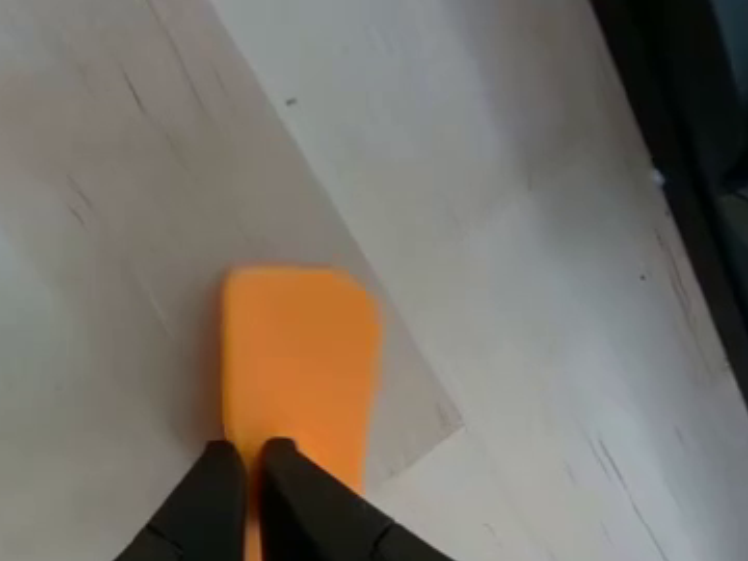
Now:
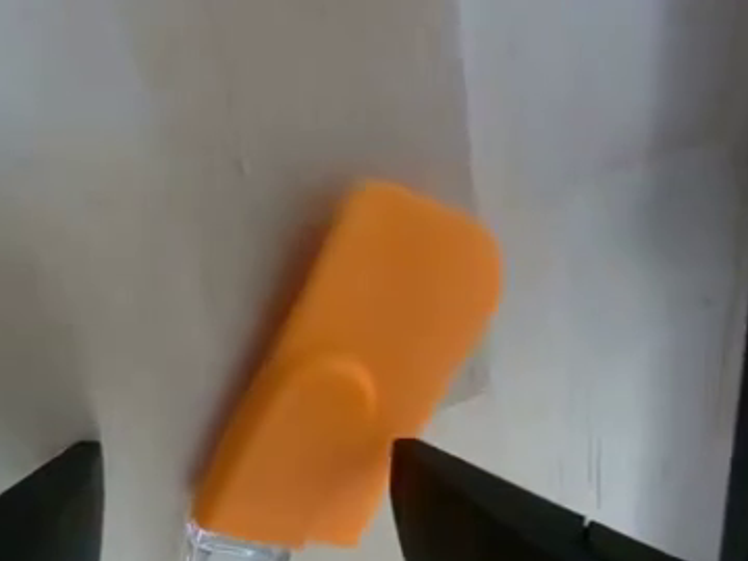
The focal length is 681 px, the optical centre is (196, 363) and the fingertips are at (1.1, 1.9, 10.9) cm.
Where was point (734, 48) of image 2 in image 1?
[564, 74]
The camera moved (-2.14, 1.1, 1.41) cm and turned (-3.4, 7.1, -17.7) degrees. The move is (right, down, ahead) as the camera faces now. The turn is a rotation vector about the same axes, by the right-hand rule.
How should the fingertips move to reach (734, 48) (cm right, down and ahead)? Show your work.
Same point in image 1: (564, 74)
Lens distortion: small
With the camera's turn undone = (564, 74) rotated by (3.4, -7.1, 17.7) degrees = (540, 155)
Shift in x = 540 − 734 = -194 px
Pixels from centre = 540 − 196 = 344 px
Depth = (focal length × move right − pixels from centre × move ahead) ÷ shift = (681 × (-2.14) − 344 × 1.41) ÷ (-194) = (-1457.34 − 485.04) ÷ (-194) = -1942.38 ÷ (-194) = 10.0 cm
Right of the camera = (x − centre x) × depth ÷ focal length = (734 − 196) × 10.0 ÷ 681 = 7.9 cm
Down from the camera = (y − centre y) × depth ÷ focal length = (48 − 363) × 10.0 ÷ 681 = -4.6 cm
From the fingertips = (right, down, depth) − fingertips = (7.9, -4.6, 10.0) − (1.1, 1.9, 10.9) = (6.8, -6.5, -0.9) cm
If I closed now, would that point be between the fingertips? no
